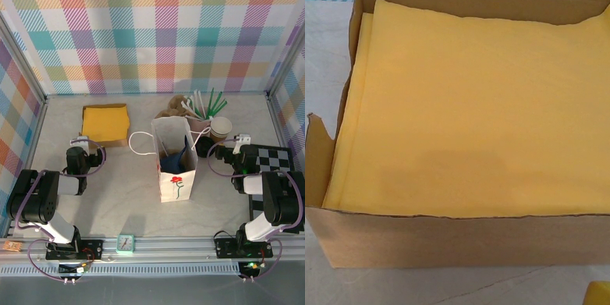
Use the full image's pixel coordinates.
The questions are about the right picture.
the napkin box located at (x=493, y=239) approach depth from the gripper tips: 4 centimetres.
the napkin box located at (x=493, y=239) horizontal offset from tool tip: Right 3 centimetres.
